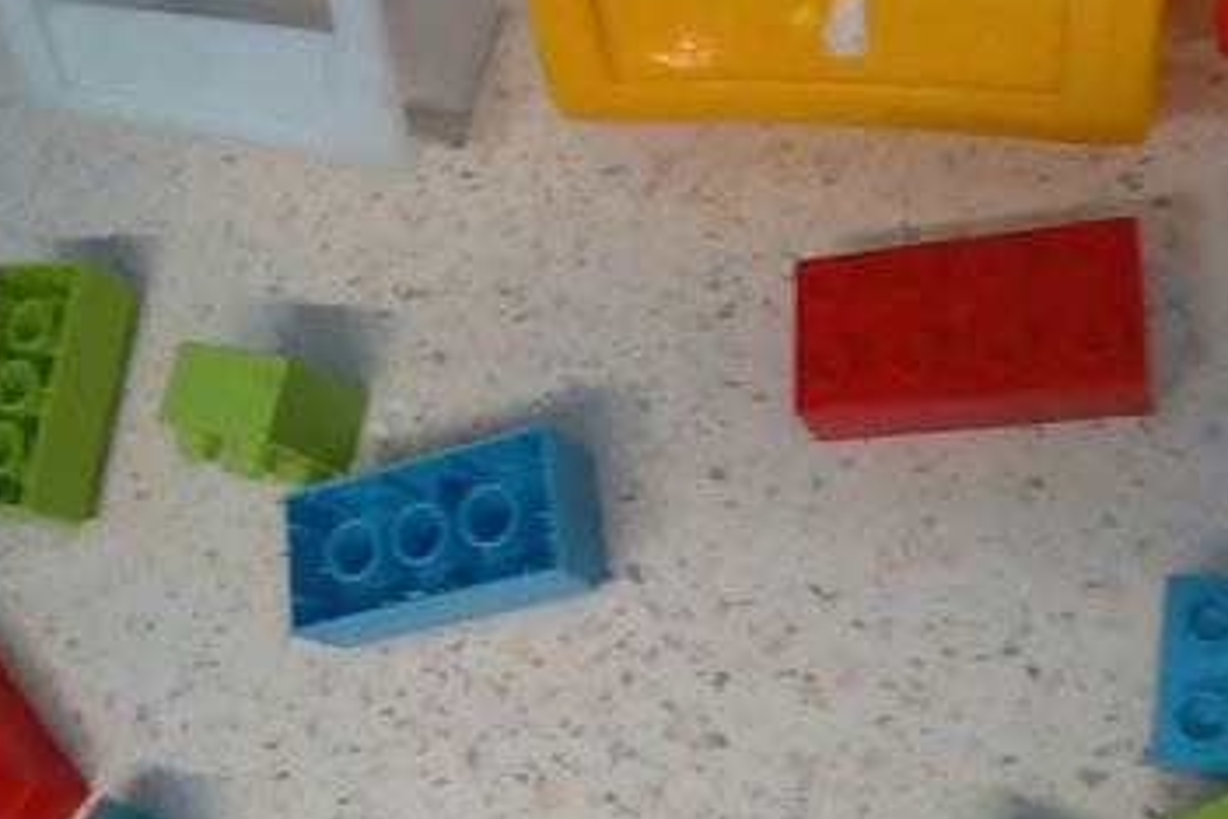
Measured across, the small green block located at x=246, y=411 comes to one inch.
